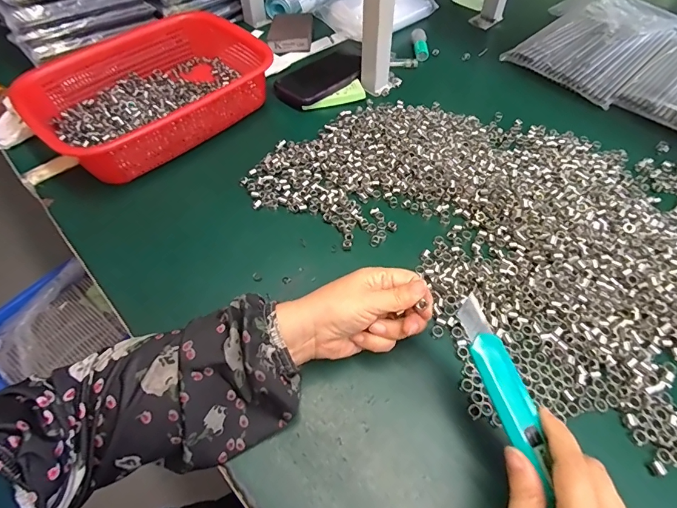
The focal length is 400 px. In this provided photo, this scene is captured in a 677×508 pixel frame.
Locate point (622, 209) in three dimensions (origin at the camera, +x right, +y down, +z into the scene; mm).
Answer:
(320, -52, 439)

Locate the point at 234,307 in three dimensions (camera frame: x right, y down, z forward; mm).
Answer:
(-81, 40, 325)

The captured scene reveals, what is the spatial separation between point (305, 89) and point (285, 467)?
478mm

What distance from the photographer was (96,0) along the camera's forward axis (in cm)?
58.0

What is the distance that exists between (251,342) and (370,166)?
10.67 inches

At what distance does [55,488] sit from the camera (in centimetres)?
26.7

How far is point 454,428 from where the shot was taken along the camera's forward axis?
338 millimetres

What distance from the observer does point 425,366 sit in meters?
0.365

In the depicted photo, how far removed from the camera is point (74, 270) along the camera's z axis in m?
1.079

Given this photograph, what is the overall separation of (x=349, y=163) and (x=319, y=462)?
319 millimetres

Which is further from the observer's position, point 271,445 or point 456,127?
point 456,127

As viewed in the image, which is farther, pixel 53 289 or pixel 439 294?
pixel 53 289

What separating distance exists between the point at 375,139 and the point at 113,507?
0.523 metres

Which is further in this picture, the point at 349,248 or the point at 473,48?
the point at 473,48

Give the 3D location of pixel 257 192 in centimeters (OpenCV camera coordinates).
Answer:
(-9.5, -7.5, 47.7)

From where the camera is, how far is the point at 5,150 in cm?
54.4

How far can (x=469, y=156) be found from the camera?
489 mm

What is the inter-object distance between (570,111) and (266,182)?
1.540 ft

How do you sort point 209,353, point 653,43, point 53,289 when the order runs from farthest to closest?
point 53,289, point 653,43, point 209,353

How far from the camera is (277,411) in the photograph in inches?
12.93

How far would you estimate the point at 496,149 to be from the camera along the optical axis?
510 mm

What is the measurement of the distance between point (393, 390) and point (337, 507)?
0.093 m

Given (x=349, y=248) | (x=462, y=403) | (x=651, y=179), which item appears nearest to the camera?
(x=462, y=403)
